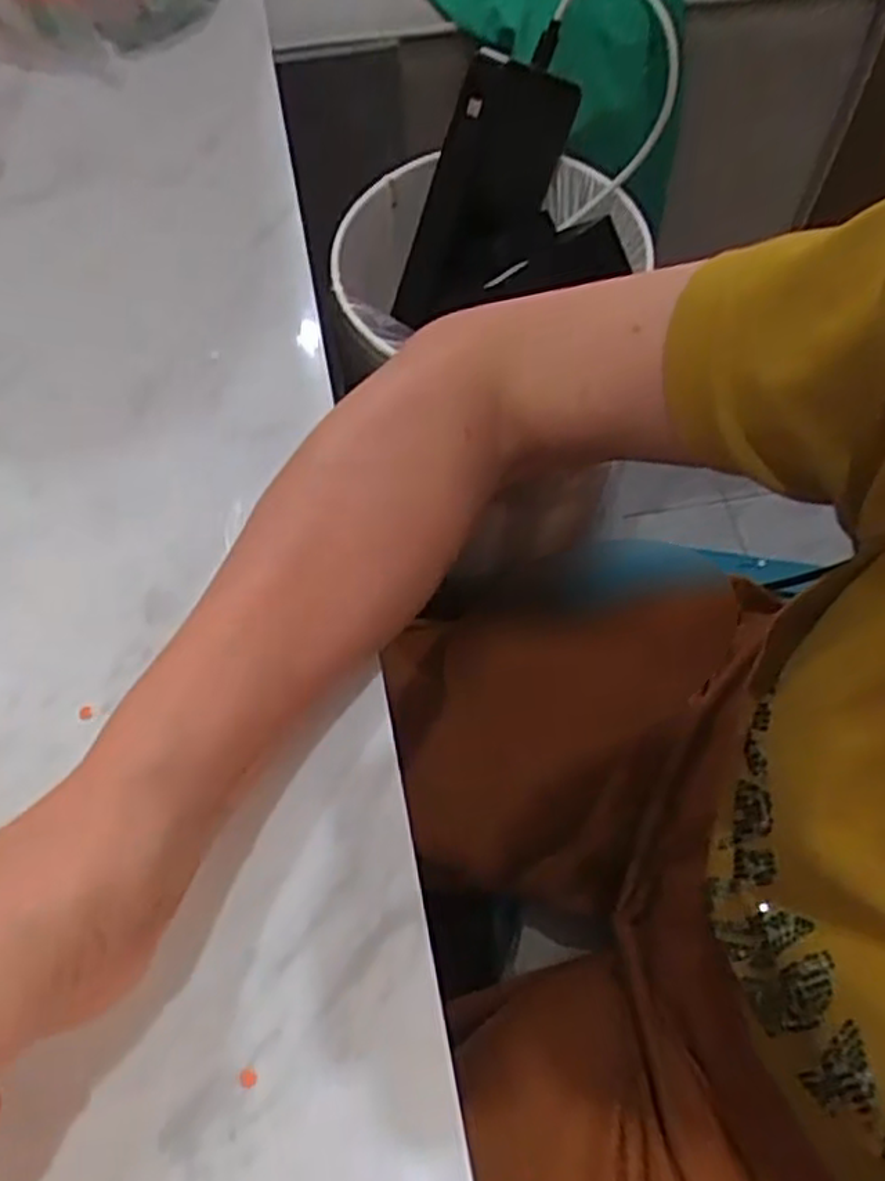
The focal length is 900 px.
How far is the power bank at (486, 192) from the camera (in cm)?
48.0
